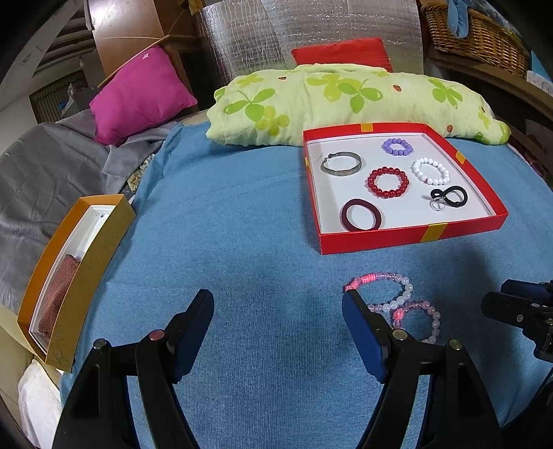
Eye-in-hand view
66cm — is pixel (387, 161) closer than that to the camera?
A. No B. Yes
B.
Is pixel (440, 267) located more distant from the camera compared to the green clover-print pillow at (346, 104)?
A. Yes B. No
B.
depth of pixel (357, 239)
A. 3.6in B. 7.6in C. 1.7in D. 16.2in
B.
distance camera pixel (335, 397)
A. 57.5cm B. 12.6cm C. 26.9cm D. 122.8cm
B.
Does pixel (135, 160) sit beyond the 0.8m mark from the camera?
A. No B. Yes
A.
